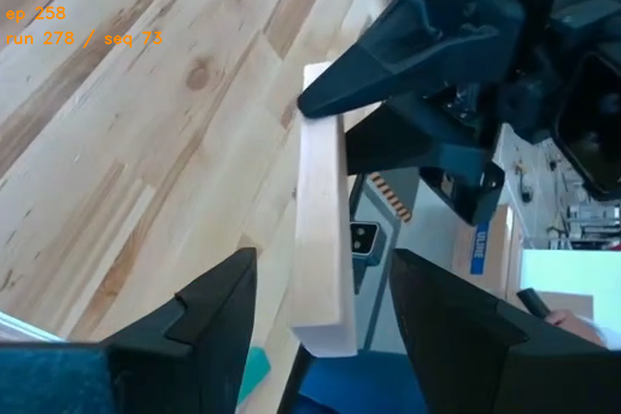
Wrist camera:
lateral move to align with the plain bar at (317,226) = Left: 0.003 metres.
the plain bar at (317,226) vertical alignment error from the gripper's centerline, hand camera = Up: 0.005 metres.
